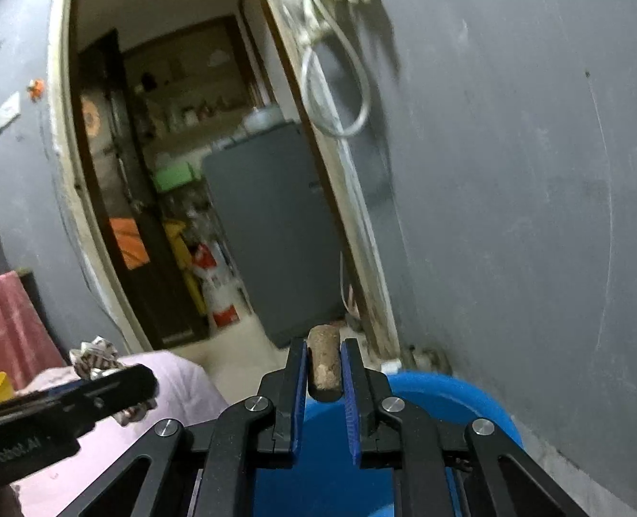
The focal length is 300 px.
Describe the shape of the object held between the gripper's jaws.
It is roughly cylindrical, like a short, stubby rod.
Can you measure pixel (524, 68) to the open doorway located at (169, 168), in inches?
About 74.0 inches
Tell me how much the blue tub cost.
Can't tell from the photo.
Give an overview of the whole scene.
A black gripper reaches into a grey-walled home, with a blue tub below it and a pale pink cloth to the left. Beyond a doorway is a cluttered room with shelves, a large grey appliance and various bags and containers.
